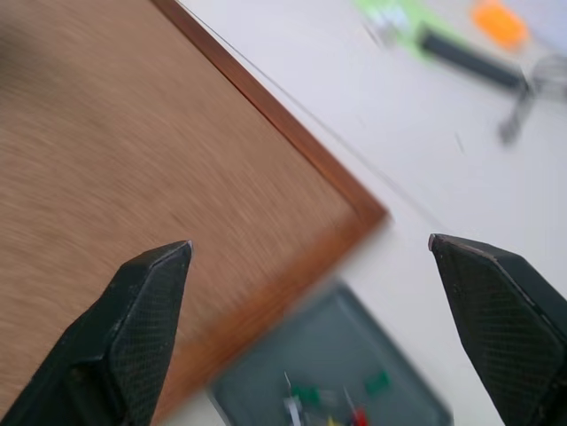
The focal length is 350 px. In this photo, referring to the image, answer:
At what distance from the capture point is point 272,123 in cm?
24.4

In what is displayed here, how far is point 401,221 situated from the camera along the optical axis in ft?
0.808

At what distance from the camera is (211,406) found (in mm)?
156

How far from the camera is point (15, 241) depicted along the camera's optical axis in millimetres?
159

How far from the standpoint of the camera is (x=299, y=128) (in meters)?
0.248

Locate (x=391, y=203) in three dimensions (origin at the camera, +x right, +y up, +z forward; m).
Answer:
(0.081, 0.007, 0.253)

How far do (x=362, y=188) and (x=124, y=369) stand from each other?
19.7 cm

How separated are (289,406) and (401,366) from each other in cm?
6.4

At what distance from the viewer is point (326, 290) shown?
192 mm

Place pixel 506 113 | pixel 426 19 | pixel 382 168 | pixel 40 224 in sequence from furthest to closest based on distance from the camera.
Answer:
pixel 426 19
pixel 506 113
pixel 382 168
pixel 40 224

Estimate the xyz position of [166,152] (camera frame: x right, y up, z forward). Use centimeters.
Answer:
(-6.7, 3.7, 20.7)

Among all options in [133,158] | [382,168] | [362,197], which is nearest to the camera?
[133,158]

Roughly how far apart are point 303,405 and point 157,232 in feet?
0.365

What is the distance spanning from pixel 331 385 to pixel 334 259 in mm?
65

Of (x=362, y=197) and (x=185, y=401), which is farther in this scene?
(x=362, y=197)

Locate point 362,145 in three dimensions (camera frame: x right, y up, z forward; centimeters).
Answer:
(6.6, 5.5, 27.7)

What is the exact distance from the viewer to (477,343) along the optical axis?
3.14 inches

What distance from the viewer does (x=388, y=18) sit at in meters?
0.384

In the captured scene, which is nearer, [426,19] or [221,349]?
[221,349]

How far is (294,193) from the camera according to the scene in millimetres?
218

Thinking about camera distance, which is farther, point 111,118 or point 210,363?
point 111,118

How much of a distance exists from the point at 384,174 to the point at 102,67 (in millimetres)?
211

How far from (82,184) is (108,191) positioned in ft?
0.044
